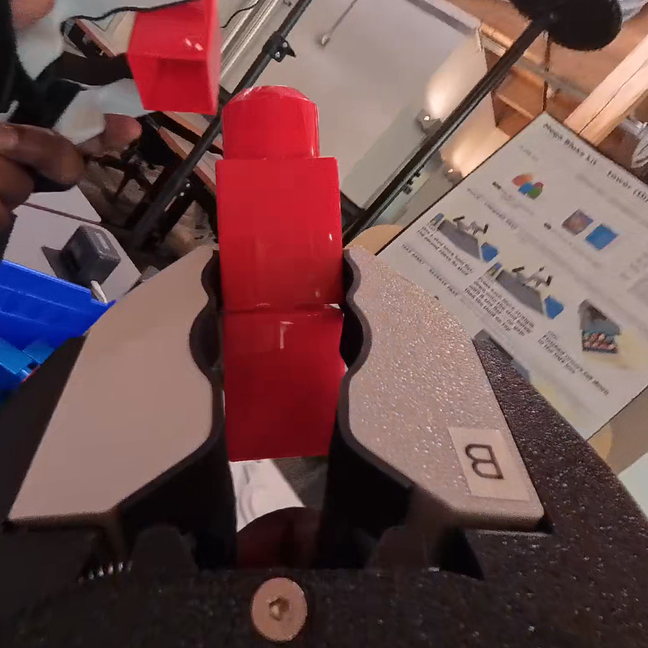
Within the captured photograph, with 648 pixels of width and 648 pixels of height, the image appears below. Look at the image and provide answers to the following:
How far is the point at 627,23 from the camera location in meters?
3.341

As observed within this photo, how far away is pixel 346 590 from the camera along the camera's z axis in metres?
0.055

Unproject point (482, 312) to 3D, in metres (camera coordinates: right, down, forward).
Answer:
(0.170, -0.017, 0.532)

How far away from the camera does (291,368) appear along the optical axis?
11.9 centimetres

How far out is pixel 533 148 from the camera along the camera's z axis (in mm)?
571

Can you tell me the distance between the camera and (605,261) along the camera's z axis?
1.730 ft

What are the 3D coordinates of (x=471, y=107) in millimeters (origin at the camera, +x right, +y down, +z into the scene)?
(476, -722, 1533)

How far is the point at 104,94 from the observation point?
20.0 centimetres

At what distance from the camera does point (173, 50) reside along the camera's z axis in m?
0.167

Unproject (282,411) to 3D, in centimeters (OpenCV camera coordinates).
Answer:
(-1.1, 2.1, 12.0)

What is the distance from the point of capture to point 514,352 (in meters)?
0.516

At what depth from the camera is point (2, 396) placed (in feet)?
1.432
